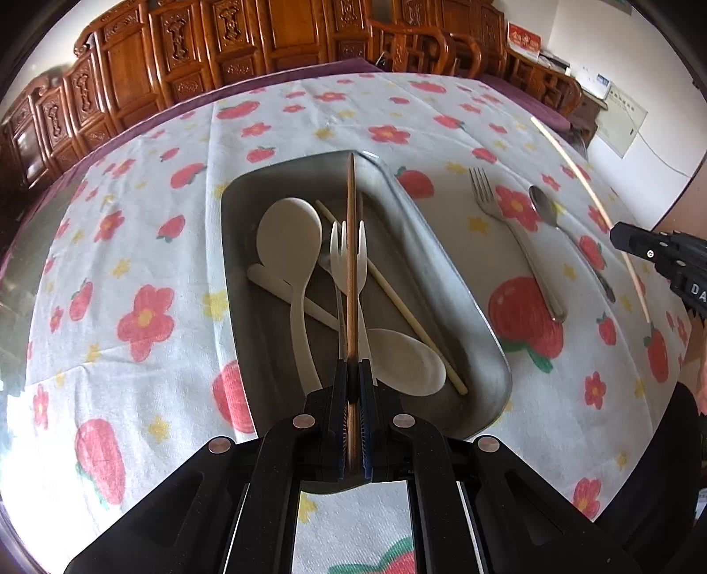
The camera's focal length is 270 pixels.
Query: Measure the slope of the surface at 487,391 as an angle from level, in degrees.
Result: 90
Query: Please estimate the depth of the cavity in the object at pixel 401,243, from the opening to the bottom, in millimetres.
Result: 51
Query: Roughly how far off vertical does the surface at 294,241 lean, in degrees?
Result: 61
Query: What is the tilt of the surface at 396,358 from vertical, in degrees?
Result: 78
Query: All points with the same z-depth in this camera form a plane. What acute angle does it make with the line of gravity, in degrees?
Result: 60
